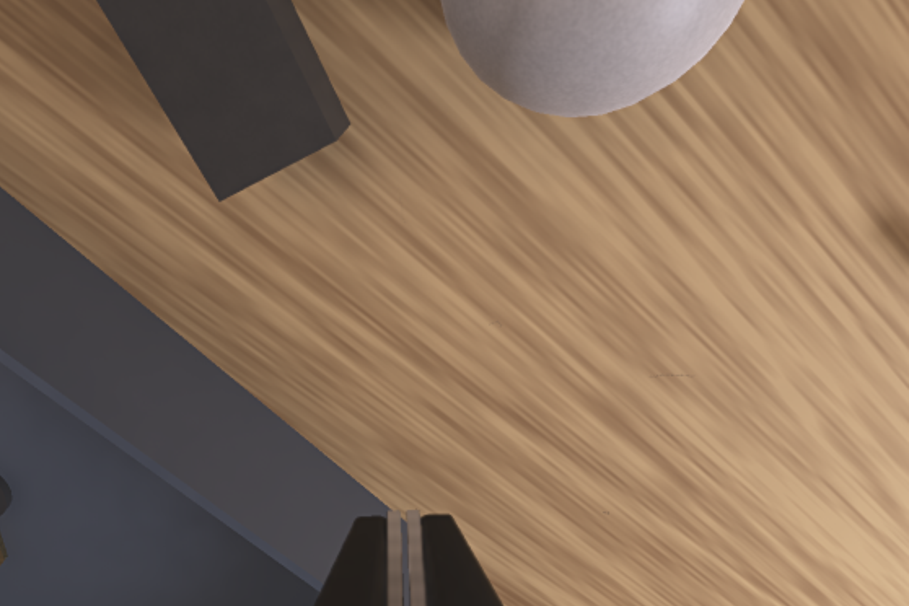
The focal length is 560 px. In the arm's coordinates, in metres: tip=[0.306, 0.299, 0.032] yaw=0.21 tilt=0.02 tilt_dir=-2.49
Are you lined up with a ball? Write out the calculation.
Ball: at (588, 17)
Where the gripper would land: (401, 305)
Offset right in the image: about 0.029 m
Offset up in the image: about 0.066 m
Image right, in the arm's axes = (cos(yaw), sin(yaw)) = (cos(0.21), sin(0.21)) = (0.978, 0.208)
Image up, in the arm's axes = (-sin(yaw), cos(yaw)) = (-0.208, 0.978)
Move = offset right * image right + offset up * image up = 0.029 * (0.978, 0.208) + 0.066 * (-0.208, 0.978) = (0.015, 0.071) m
New position = tip + move = (0.306, 0.299) + (0.015, 0.071) = (0.321, 0.370) m
Length of the move = sqrt(0.015^2 + 0.071^2) = 0.073 m
Lined up (within 0.02 m)? 0.073 >= 0.02, so no
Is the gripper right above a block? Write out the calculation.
Block: at (219, 54)
Where the gripper would land: (401, 305)
Offset right in the image: about -0.030 m
Offset up in the image: about 0.064 m
Image right, in the arm's axes = (cos(yaw), sin(yaw)) = (cos(0.21), sin(0.21)) = (0.978, 0.208)
Image up, in the arm's axes = (-sin(yaw), cos(yaw)) = (-0.208, 0.978)
Move = offset right * image right + offset up * image up = -0.030 * (0.978, 0.208) + 0.064 * (-0.208, 0.978) = (-0.043, 0.056) m
New position = tip + move = (0.306, 0.299) + (-0.043, 0.056) = (0.263, 0.355) m
Length of the move = sqrt((-0.043)^2 + 0.056^2) = 0.071 m
Lined up (within 0.02 m)? 0.071 >= 0.02, so no
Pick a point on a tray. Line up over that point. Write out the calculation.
Tray: at (82, 515)
Where the gripper would land: (401, 305)
Offset right in the image: about -0.111 m
Offset up in the image: about -0.071 m
Image right, in the arm's axes = (cos(yaw), sin(yaw)) = (cos(0.21), sin(0.21)) = (0.978, 0.208)
Image up, in the arm's axes = (-sin(yaw), cos(yaw)) = (-0.208, 0.978)
Move = offset right * image right + offset up * image up = -0.111 * (0.978, 0.208) + (-0.071) * (-0.208, 0.978) = (-0.094, -0.093) m
New position = tip + move = (0.306, 0.299) + (-0.094, -0.093) = (0.212, 0.206) m
Length of the move = sqrt((-0.094)^2 + (-0.093)^2) = 0.132 m
Lined up to begin with (within 0.02 m)? 0.132 >= 0.02, so no
